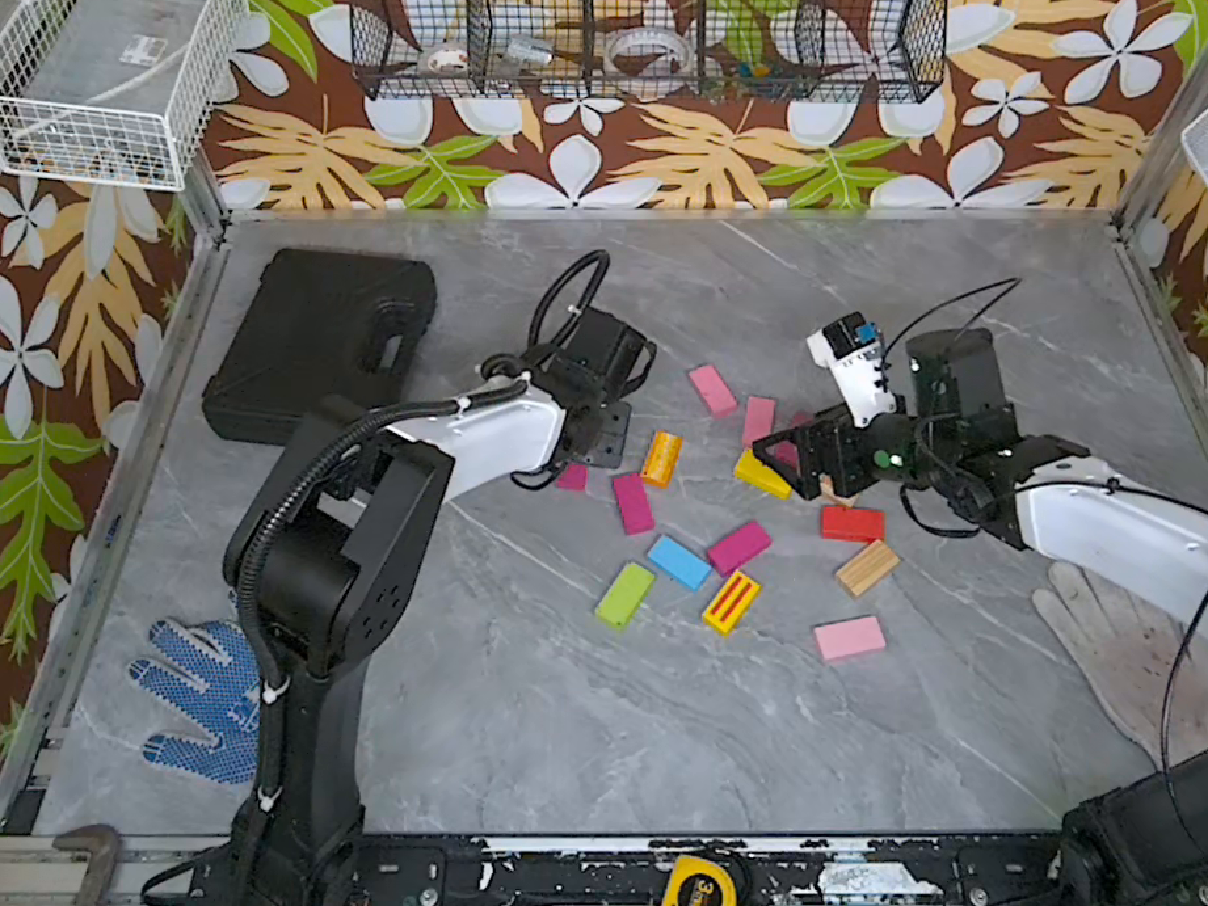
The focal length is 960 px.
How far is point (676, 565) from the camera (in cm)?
92.3
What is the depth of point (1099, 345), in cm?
111.5
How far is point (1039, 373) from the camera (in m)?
1.088
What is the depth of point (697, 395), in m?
1.055
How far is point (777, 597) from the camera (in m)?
0.918
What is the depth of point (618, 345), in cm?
82.3
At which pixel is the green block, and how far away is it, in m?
(617, 606), 0.902 m
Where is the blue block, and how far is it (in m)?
(686, 567), 0.922 m
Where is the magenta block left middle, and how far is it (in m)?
(631, 496), 0.982 m
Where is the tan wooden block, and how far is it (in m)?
(875, 560), 0.928 m
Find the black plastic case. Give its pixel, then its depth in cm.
(302, 304), 106.2 cm
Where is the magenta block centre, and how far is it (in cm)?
(741, 546), 94.9 cm
